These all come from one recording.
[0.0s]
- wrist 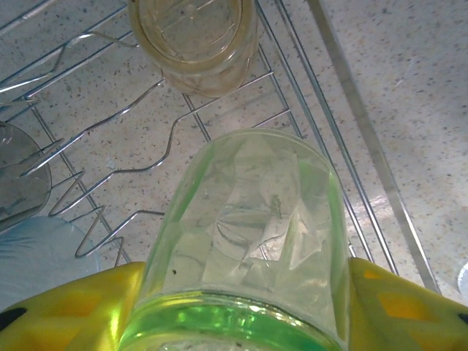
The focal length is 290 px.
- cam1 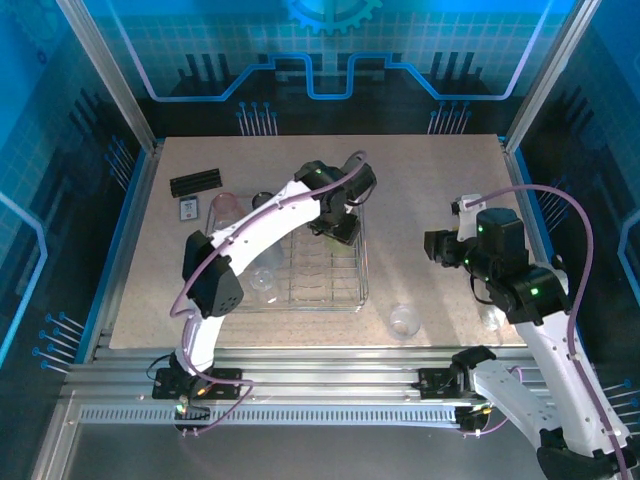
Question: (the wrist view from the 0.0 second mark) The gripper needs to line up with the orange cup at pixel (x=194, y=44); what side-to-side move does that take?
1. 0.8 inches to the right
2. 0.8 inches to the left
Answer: 2

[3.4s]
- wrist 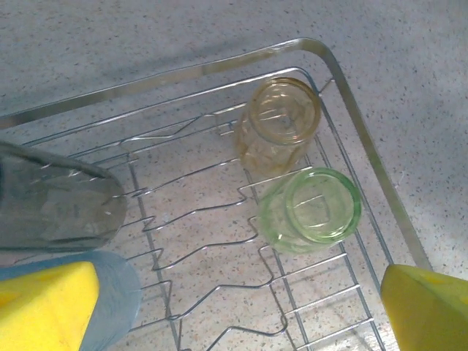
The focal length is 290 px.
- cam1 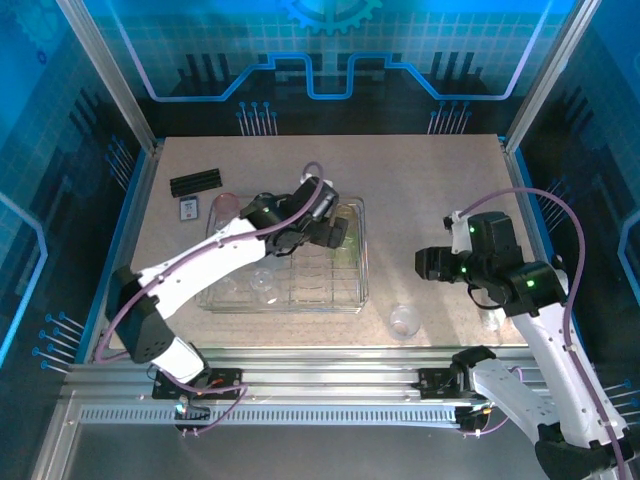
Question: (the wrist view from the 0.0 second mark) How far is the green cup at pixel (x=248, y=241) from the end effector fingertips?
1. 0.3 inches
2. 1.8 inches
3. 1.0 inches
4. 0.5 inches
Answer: 3

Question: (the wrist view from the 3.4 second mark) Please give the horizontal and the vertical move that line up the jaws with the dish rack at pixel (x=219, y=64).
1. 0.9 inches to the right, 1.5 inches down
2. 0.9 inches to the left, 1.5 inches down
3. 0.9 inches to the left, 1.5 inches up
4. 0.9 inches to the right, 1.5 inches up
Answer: 3

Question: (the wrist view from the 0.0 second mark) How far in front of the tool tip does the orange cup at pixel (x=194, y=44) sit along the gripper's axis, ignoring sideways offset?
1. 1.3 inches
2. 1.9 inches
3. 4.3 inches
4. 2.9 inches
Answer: 4

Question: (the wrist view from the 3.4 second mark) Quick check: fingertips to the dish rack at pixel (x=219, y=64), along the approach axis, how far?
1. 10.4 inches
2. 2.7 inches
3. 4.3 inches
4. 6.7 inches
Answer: 1

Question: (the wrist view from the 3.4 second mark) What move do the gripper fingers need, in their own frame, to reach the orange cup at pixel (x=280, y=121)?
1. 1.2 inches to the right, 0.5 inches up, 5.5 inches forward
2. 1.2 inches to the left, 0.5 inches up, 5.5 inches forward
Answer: 1

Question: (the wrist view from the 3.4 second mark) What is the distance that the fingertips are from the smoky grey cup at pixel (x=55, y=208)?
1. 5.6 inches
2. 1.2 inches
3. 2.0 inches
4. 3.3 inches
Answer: 1

